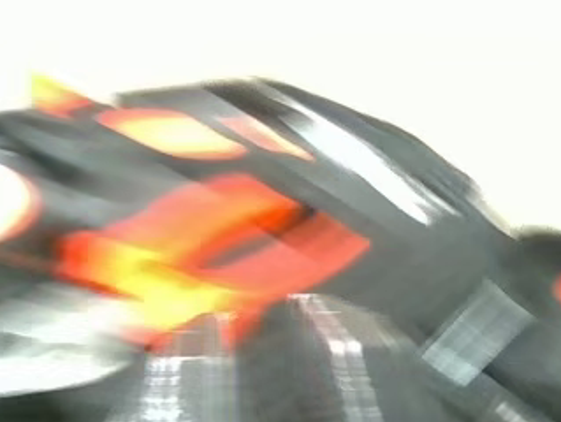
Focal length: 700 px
[INFO] the spot at <558, 298> depth estimate: 254mm
[INFO] the spot at <0, 389> range from camera: 141mm
[INFO] lens-to-spot at <546, 415> distance: 195mm
[INFO] the spot at <407, 417> ↔ the spot at <546, 415> distance: 143mm
[INFO] the spot at <0, 389> to the spot at <558, 247> dist: 220mm
[INFO] shallower of the spot at <558, 247> and the spot at <407, 417>: The spot at <407, 417>
[INFO] the spot at <415, 152> distance from viewpoint: 313mm
[INFO] estimated depth of the spot at <342, 243>: 241mm
